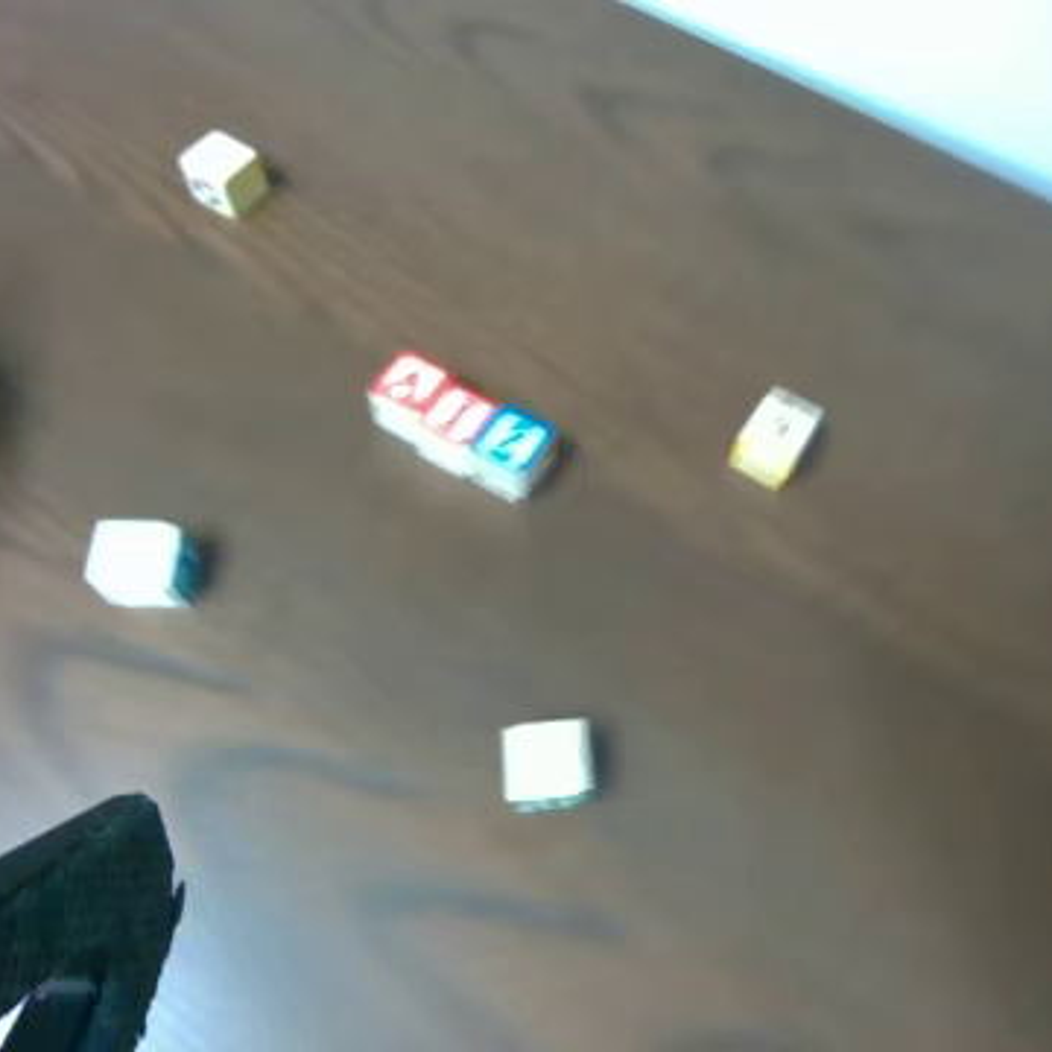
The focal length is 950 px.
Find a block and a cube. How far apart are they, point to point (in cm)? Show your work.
Block: pixel (226, 170), depth ≈ 53.0 cm
Cube: pixel (141, 556), depth ≈ 42.1 cm
Offset across the image ≈ 21.3 cm
Depth offset = 53.0 - 42.1 = 10.9 cm
Total distance = √(offset across the image² + depth offset²) = √(21.3² + 10.9²) = 23.9 cm
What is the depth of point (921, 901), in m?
0.409
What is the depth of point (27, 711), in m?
0.416
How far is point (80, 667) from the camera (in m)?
0.427
